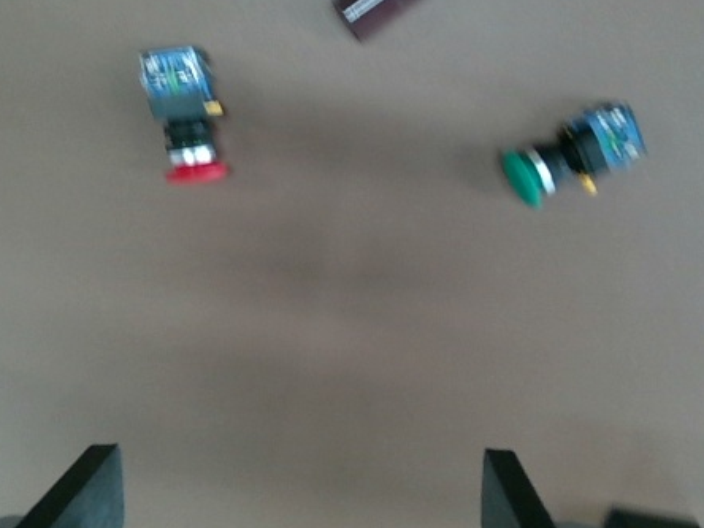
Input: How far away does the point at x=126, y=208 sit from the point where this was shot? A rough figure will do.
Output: 407 mm
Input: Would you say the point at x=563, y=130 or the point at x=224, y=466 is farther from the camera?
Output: the point at x=224, y=466
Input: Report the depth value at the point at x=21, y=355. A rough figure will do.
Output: 445 mm
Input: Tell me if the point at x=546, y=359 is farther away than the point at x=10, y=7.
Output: yes
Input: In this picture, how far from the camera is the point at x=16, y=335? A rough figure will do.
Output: 439 mm
